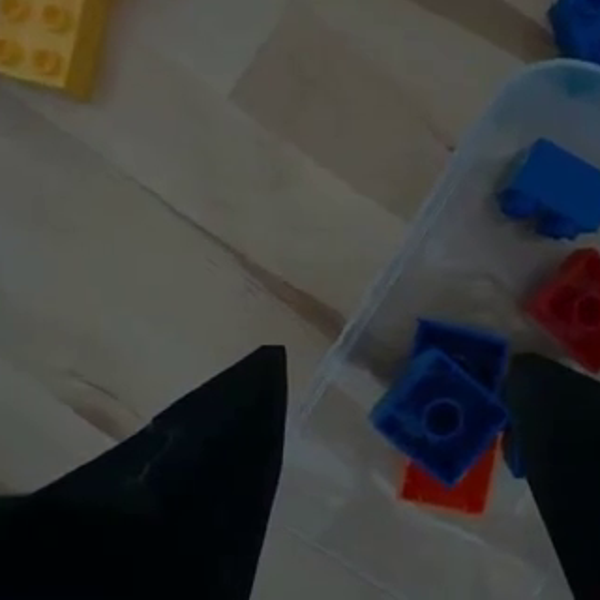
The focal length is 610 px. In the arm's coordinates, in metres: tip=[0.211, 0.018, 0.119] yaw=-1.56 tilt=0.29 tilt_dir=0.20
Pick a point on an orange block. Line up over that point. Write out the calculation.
Orange block: pixel (475, 488)
Where the gripper would land: (394, 289)
Offset right in the image: about 0.029 m
Offset up in the image: about -0.068 m
Image right, in the arm's axes = (cos(yaw), sin(yaw)) = (cos(-1.56), sin(-1.56)) = (0.011, -1.000)
Image up, in the arm's axes = (-sin(yaw), cos(yaw)) = (1.000, 0.011)
Move = offset right * image right + offset up * image up = 0.029 * (0.011, -1.000) + (-0.068) * (1.000, 0.011) = (-0.068, -0.030) m
Target = tip + move = (0.211, 0.018) + (-0.068, -0.030) = (0.143, -0.012) m
Distance to move = sqrt((-0.068)^2 + (-0.030)^2) = 0.074 m
Lined up to begin with (within 0.02 m)? 0.074 >= 0.02, so no
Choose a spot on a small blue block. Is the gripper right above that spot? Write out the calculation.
Small blue block: pixel (557, 190)
Where the gripper would land: (394, 289)
Offset right in the image: about 0.053 m
Offset up in the image: about 0.037 m
Image right, in the arm's axes = (cos(yaw), sin(yaw)) = (cos(-1.56), sin(-1.56)) = (0.011, -1.000)
Image up, in the arm's axes = (-sin(yaw), cos(yaw)) = (1.000, 0.011)
Move = offset right * image right + offset up * image up = 0.053 * (0.011, -1.000) + 0.037 * (1.000, 0.011) = (0.038, -0.053) m
Target = tip + move = (0.211, 0.018) + (0.038, -0.053) = (0.249, -0.035) m
Distance to move = sqrt(0.038^2 + (-0.053)^2) = 0.065 m
Lined up (within 0.02 m)? 0.065 >= 0.02, so no
